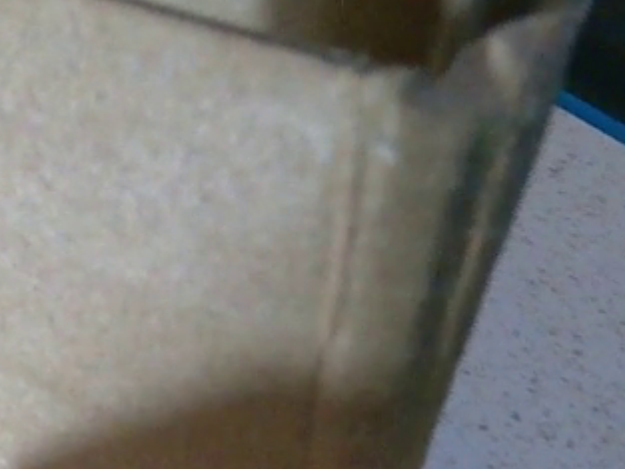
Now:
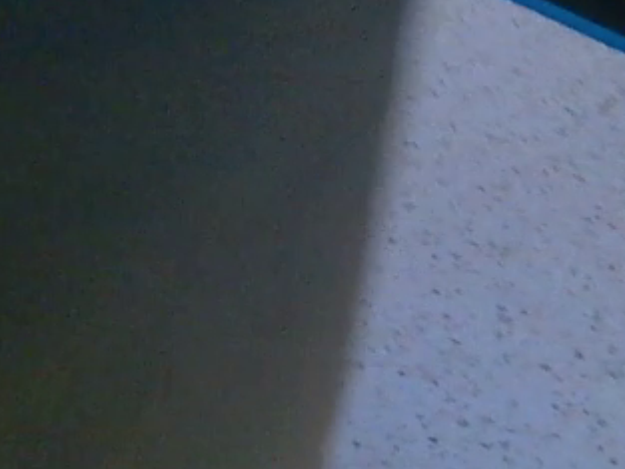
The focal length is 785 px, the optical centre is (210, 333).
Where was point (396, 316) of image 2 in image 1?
hidden
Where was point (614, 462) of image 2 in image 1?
out of view
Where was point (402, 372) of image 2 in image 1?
hidden
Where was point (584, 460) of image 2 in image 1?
out of view
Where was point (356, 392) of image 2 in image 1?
hidden
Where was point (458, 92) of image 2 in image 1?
hidden
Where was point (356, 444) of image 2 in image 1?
out of view
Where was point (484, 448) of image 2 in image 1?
out of view
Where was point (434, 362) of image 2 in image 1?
hidden
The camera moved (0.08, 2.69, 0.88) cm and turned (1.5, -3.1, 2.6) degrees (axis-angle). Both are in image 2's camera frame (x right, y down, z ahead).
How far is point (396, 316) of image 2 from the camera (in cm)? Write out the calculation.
Same point in image 1: hidden, so can't triangulate
Depth by eye ≈ 29.0 cm
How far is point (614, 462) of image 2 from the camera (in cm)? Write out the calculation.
Same point in image 1: out of view, so can't triangulate
Depth by eye ≈ 27.2 cm
